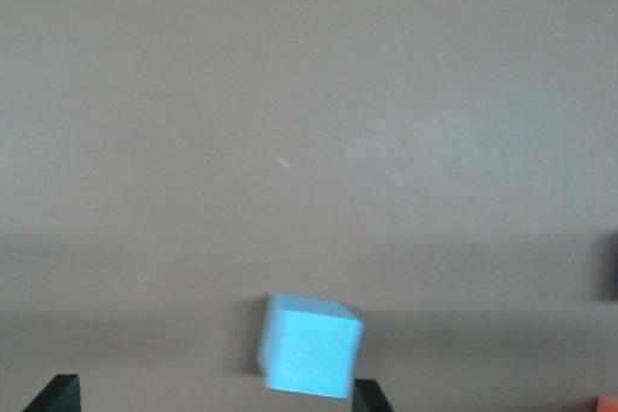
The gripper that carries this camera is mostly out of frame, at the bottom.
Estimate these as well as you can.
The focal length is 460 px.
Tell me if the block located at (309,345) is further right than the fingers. Yep
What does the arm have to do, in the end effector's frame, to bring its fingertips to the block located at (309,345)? Right: 55 mm / down: 33 mm / forward: 158 mm
